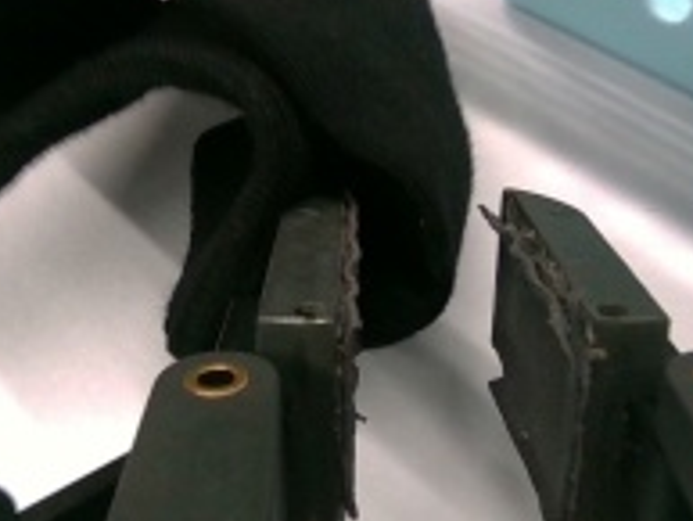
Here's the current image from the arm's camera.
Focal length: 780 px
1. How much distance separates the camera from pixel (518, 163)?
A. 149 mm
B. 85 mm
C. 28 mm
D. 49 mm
A
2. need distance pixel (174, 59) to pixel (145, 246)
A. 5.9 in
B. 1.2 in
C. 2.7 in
C
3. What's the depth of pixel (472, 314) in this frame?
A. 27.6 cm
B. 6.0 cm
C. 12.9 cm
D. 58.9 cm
C
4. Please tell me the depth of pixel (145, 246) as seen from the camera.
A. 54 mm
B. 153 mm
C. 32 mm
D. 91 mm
B
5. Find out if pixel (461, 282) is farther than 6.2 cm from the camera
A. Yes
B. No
A
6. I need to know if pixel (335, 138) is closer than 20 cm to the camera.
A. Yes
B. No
A
